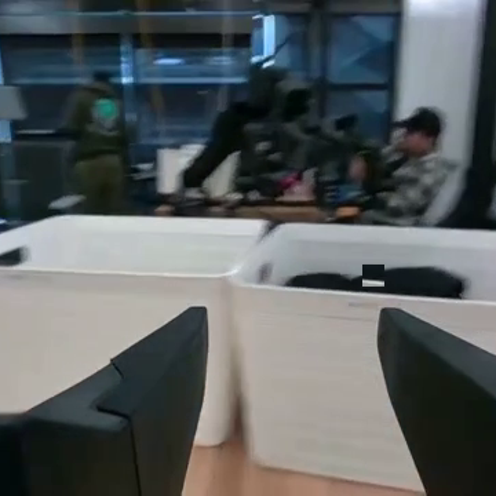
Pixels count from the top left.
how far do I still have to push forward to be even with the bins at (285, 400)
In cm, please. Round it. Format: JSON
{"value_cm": 28}

